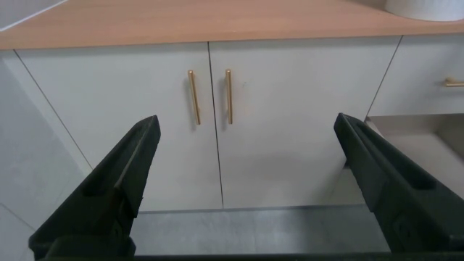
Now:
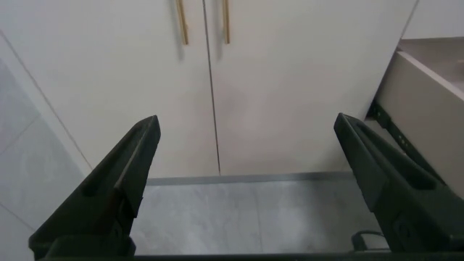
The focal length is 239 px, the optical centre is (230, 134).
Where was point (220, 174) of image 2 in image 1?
[223, 207]
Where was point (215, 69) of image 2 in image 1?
[220, 135]
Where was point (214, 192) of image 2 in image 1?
[218, 219]
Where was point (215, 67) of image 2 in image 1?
[220, 134]
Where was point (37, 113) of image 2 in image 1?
[75, 166]
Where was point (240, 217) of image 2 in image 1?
[240, 242]
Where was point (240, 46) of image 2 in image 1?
[240, 120]
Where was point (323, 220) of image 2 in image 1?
[311, 246]
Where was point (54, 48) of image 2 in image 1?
[94, 123]
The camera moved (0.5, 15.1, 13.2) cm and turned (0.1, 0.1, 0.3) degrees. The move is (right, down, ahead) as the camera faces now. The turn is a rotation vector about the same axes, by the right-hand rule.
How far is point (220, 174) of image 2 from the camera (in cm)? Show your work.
Match in image 1: (223, 207)
Lens distortion: small
Corrected for the turn = (223, 207) rotated by (-0.1, -0.1, -0.3) degrees = (223, 207)
Disparity in y = 207 - 174 = 33 px
Pixels from centre = 207 - 134 = 73 px
Depth = (focal length × move down - pixels from centre × move ahead) / disparity = (239 × 15.1 - 73 × 13.2) / 33 = (3608.9 - 963.6) / 33 = 2645.3 / 33 = 80.2 cm
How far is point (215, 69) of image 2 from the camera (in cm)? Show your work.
Match in image 1: (220, 135)
Lens distortion: small
Corrected for the turn = (220, 135) rotated by (-0.1, -0.1, -0.3) degrees = (220, 135)
Disparity in y = 135 - 69 = 66 px
Pixels from centre = 135 - 134 = 1 px
Depth = (focal length × move down - pixels from centre × move ahead) / disparity = (239 × 15.1 - 1 × 13.2) / 66 = (3608.9 - 13.2) / 66 = 3595.7 / 66 = 54.5 cm
